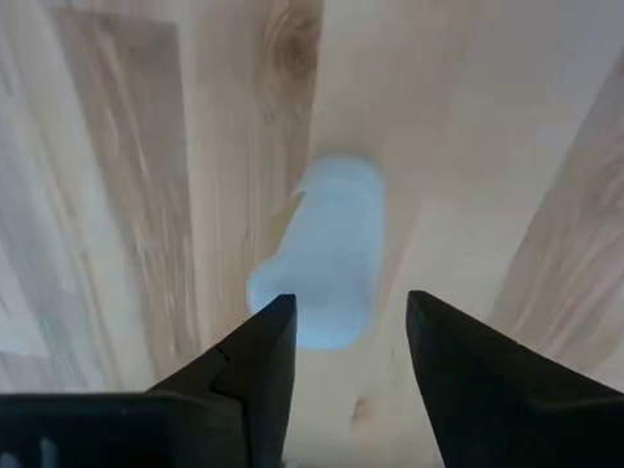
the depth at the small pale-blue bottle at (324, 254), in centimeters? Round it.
Close to 12 centimeters.
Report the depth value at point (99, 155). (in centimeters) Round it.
Approximately 16 centimeters.
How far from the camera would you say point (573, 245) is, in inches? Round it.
The depth is 7 inches.
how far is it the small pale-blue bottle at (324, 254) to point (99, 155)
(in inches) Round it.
Somewhere around 4 inches.
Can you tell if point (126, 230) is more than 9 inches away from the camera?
no
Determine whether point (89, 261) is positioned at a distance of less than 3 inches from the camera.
no
